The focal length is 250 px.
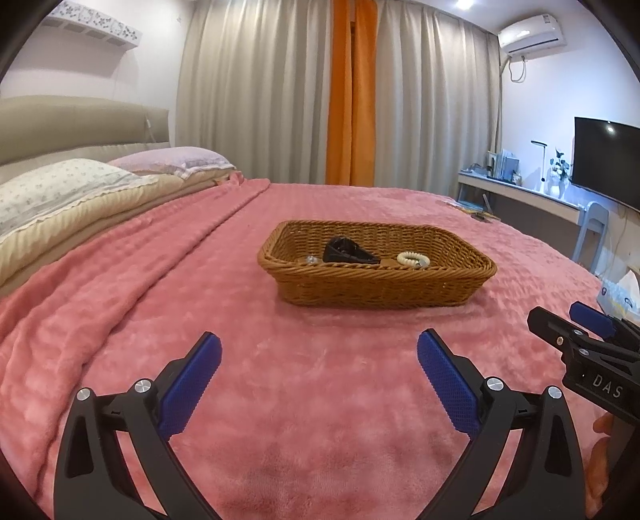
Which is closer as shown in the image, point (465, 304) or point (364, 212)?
point (465, 304)

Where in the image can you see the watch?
[347, 253]

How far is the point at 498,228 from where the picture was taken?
0.739m

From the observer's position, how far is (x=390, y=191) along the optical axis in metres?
1.289

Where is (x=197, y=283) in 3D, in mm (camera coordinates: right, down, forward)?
(-168, 24, 308)

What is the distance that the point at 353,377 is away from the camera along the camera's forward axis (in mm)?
185

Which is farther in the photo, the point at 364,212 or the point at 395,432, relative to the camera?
the point at 364,212

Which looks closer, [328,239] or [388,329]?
[388,329]

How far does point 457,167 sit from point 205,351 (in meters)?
2.480

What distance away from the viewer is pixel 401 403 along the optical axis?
158 millimetres

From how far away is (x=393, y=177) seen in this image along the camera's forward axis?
1.992 meters

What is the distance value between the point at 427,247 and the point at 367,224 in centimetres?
11.4

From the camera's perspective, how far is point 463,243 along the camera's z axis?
0.323 meters

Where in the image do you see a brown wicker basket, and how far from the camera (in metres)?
(376, 289), 0.255 metres

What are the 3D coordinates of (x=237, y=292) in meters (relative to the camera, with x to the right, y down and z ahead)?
(-0.104, 0.033, 0.296)

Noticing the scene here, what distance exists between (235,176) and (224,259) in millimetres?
1040

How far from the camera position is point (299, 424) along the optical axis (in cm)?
14.2

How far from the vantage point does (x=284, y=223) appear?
0.385 meters

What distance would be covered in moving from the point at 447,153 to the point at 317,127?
1.208 metres
